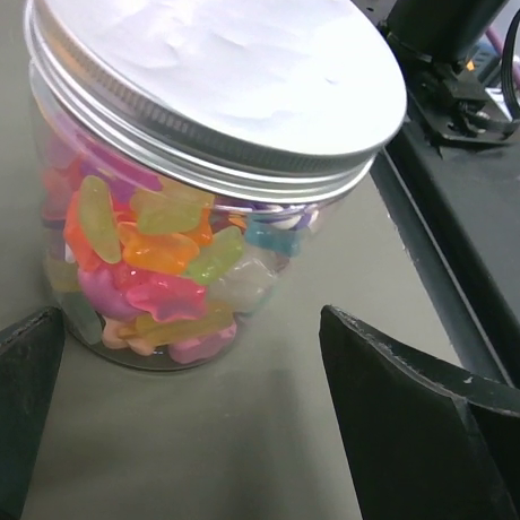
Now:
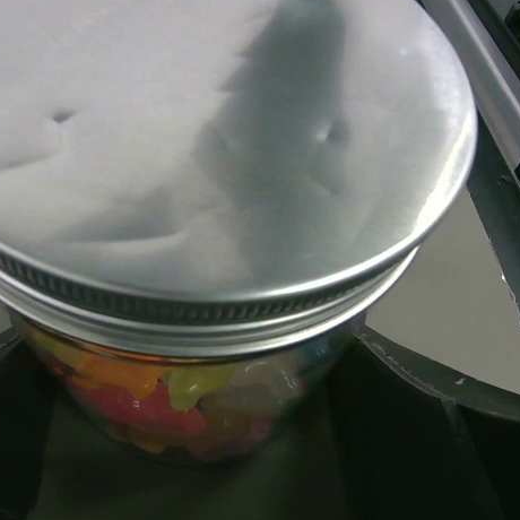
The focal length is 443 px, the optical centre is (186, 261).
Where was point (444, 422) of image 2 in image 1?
on the gripper
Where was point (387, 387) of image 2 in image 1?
on the gripper
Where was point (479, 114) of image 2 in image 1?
hidden
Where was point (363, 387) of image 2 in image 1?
on the gripper
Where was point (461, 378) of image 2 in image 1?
on the gripper
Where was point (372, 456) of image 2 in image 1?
on the gripper
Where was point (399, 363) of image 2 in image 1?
on the gripper
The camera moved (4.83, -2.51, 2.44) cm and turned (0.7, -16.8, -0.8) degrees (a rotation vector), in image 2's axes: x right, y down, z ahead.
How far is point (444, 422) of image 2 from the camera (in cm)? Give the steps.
In image 1: it moves with the camera, so can't triangulate
Estimated depth ≈ 7.1 cm
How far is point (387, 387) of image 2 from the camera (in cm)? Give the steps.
In image 1: it moves with the camera, so can't triangulate
Estimated depth ≈ 9.2 cm
